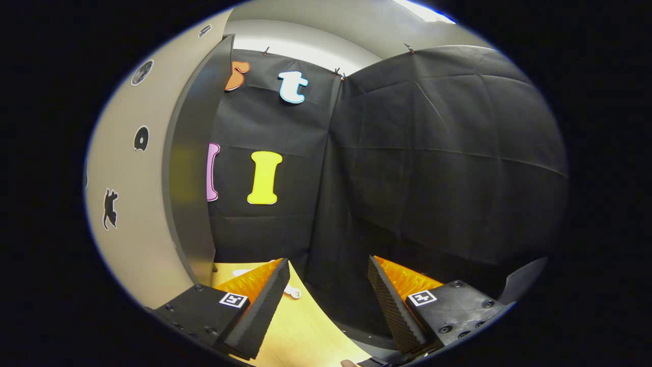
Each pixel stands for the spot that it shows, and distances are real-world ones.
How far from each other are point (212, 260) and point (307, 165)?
71.5cm

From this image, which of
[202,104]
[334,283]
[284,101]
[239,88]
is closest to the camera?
[202,104]

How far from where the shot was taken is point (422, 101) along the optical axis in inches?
18.30

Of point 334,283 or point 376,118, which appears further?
point 334,283

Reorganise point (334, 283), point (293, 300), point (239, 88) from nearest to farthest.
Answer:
point (293, 300) → point (239, 88) → point (334, 283)

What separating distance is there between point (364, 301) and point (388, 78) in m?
1.325

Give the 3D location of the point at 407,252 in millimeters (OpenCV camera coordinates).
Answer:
(297, 273, 510)

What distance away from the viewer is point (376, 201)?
0.646 metres

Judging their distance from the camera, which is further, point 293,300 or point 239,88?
point 239,88

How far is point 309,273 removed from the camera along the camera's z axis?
41.89 inches

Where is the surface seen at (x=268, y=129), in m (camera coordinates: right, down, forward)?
(-0.298, -0.334, 0.732)

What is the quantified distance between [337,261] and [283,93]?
3.675 feet

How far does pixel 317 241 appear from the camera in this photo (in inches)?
38.79

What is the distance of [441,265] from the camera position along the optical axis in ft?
1.275

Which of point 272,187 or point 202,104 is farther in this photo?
point 272,187

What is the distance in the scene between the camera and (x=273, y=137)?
760mm

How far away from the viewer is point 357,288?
72.4cm

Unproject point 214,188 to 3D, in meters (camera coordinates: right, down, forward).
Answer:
(-0.531, 0.003, 0.630)

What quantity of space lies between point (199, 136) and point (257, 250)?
762 mm

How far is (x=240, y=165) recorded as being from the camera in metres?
0.694

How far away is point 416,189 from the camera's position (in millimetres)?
505

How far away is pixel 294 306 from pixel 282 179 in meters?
0.682

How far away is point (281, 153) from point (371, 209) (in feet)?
1.777
